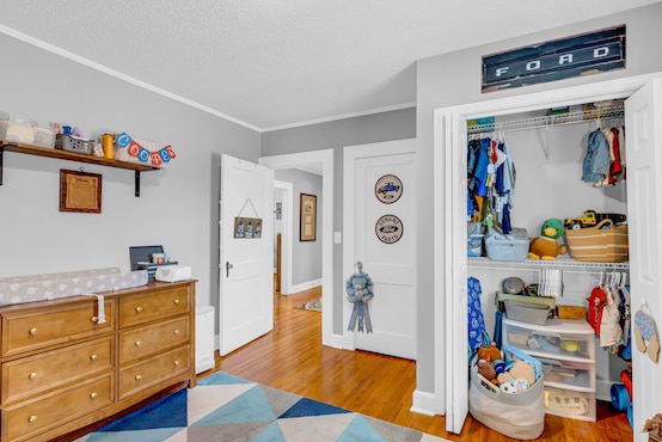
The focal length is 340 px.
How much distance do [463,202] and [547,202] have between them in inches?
36.7

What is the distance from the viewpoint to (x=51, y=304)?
195cm

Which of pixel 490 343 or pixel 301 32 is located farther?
pixel 490 343

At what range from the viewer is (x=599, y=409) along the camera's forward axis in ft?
7.67

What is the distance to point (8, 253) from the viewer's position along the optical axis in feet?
7.16

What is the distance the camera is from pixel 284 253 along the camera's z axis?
6.24 m

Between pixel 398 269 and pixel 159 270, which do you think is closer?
pixel 159 270

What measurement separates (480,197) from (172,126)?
2.82 m

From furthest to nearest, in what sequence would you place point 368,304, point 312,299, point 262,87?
point 312,299
point 368,304
point 262,87

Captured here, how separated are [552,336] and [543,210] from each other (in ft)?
3.22

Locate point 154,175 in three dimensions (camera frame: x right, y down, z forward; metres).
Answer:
(-1.55, -0.41, 3.03)

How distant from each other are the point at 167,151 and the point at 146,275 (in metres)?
1.04

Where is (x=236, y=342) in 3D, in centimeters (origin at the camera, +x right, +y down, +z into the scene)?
(-99, 127, 356)

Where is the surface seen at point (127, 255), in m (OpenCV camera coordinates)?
(-1.66, 0.28, 2.81)

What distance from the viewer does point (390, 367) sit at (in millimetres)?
3142

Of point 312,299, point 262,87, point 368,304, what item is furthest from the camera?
point 312,299

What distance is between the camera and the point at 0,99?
7.12 ft

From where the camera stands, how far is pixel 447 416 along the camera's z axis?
2086mm

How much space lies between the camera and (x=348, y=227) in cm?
360

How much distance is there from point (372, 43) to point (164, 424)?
2855 millimetres

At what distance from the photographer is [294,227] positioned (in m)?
6.29

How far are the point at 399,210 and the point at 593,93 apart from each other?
72.5 inches

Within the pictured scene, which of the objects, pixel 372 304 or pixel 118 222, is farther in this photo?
pixel 372 304
